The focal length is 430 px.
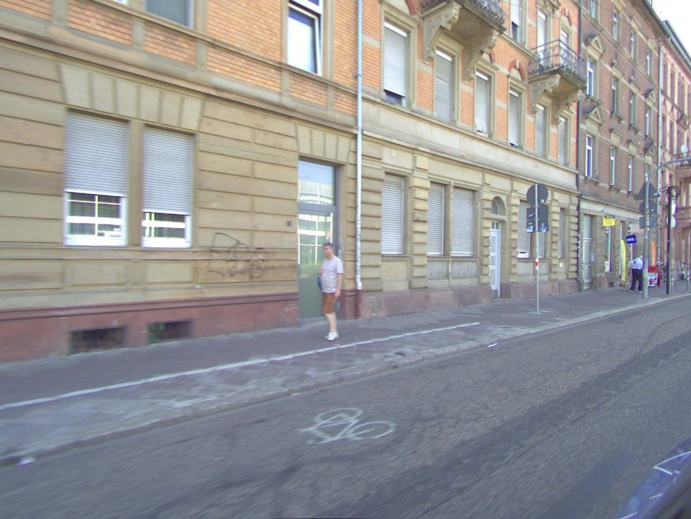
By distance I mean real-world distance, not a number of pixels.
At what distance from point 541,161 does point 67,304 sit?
51.4 feet

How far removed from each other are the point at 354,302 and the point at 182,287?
12.9 ft

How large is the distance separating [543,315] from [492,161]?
495 centimetres

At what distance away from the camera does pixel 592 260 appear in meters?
20.1

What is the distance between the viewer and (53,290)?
18.8ft

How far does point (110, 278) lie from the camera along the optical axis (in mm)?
6207

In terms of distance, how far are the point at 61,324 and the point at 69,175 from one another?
2.04m

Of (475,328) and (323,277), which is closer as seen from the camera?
(323,277)

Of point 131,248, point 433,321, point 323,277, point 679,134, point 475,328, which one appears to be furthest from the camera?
point 679,134

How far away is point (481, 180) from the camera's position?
13305 mm

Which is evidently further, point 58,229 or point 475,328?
point 475,328

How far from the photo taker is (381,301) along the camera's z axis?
10.2 m

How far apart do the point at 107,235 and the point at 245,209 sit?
2296 mm

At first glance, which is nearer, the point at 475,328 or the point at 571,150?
the point at 475,328

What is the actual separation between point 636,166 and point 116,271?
26.9 meters

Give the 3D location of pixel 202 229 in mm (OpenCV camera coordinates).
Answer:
(-2443, -492, 7208)

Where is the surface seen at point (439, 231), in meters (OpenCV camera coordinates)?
(2.66, -0.77, 12.33)

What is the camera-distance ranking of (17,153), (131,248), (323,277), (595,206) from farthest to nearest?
(595,206) > (323,277) > (131,248) > (17,153)

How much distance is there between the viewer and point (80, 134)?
6.09 meters

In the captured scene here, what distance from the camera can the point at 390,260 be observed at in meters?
10.6

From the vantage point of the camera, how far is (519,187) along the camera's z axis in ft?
48.5

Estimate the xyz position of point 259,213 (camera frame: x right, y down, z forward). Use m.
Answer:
(-1.62, -0.83, 7.96)

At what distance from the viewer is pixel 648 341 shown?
26.7ft
